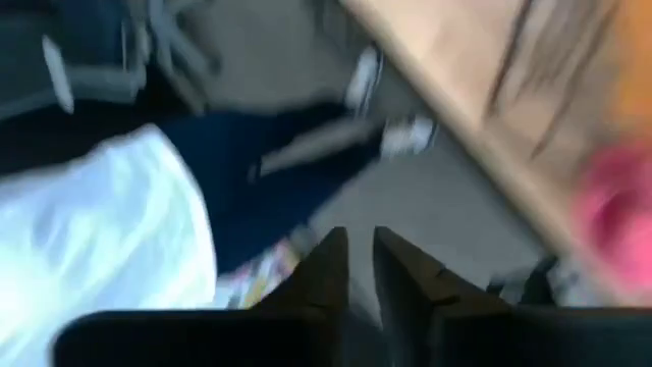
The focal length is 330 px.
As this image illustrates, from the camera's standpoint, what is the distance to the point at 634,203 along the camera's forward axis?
0.236 meters

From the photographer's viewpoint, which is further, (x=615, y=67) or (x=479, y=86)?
(x=479, y=86)

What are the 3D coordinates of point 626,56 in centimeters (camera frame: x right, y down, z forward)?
(21.7, -9.4, 23.9)

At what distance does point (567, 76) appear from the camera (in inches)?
10.41

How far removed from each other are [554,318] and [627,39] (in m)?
0.301

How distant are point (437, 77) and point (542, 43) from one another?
0.091 metres

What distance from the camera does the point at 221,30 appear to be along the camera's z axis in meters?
1.707

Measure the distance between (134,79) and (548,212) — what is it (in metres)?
1.787

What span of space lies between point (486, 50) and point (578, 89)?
0.080 m

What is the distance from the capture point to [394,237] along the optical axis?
95 mm

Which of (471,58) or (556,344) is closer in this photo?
(556,344)

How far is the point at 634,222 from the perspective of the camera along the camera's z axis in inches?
9.19

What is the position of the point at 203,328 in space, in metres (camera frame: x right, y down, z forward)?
(-0.013, 0.015, 0.035)

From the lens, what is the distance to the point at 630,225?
235mm

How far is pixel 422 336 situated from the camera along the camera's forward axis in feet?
0.208

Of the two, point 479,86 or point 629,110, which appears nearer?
point 629,110

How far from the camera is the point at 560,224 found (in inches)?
12.30
